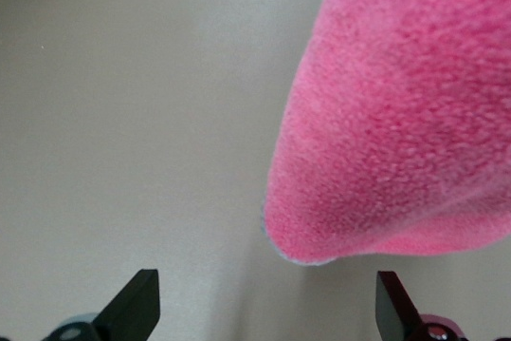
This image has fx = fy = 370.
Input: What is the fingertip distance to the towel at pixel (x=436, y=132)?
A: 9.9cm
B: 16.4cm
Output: A
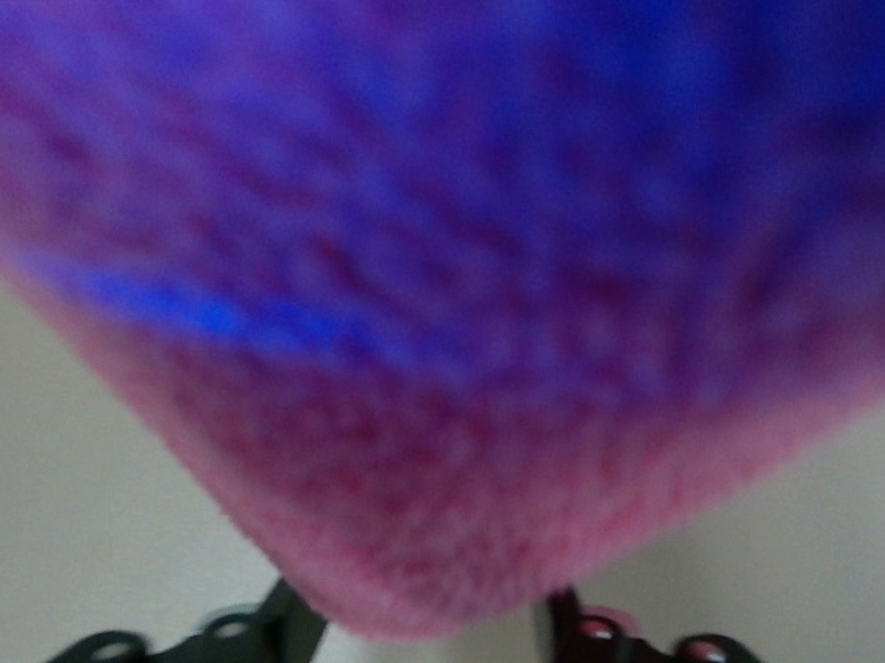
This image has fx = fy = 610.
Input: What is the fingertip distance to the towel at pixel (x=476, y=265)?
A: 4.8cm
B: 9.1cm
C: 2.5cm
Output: B
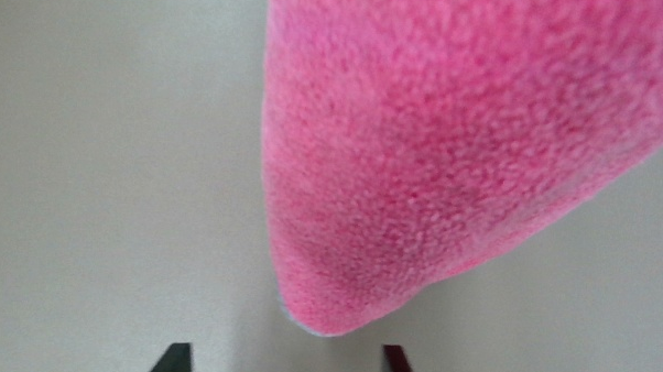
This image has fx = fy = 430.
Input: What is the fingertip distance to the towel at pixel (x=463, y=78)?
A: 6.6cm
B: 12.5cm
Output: B
